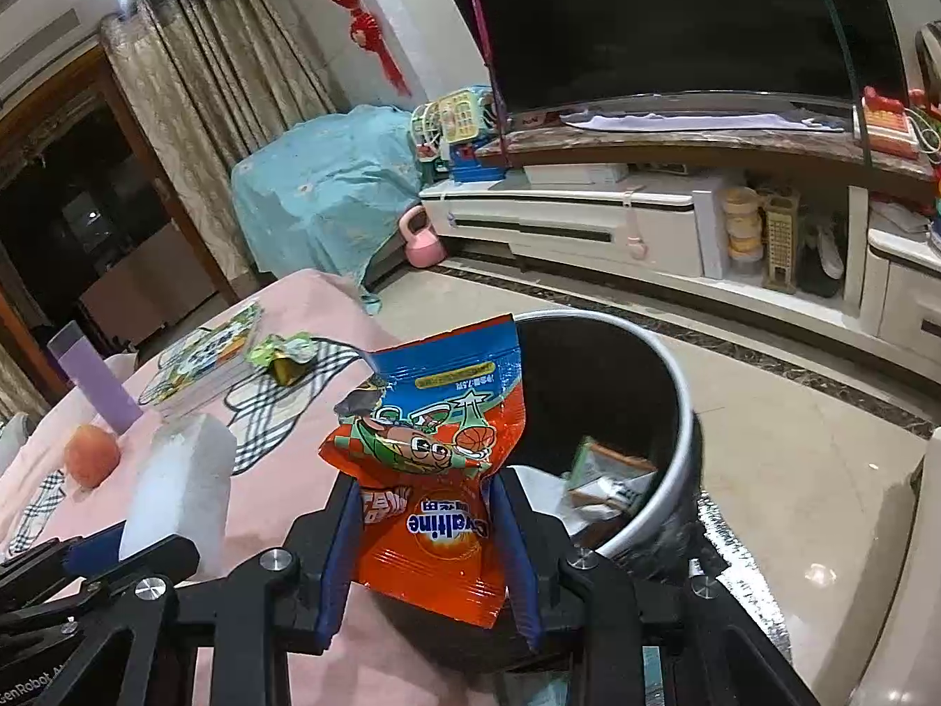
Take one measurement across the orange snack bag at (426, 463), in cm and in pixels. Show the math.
Physical size ≈ 5.0 cm
Opposite edges: (320, 453), (497, 471)
Size in the image = √((497 − 320)² + (471 − 453)²) = 178 px
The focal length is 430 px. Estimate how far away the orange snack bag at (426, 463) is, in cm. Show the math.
Distance from the camera = focal length × physical size ÷ size in the image = 430 × 5.0 ÷ 178 = 12.1 cm
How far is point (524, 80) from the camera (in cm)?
105.6
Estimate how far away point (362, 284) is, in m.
1.768
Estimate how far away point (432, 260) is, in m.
1.780
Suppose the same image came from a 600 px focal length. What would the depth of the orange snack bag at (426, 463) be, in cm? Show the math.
Distance from the camera = focal length × physical size ÷ size in the image = 600 × 5.0 ÷ 178 = 16.9 cm
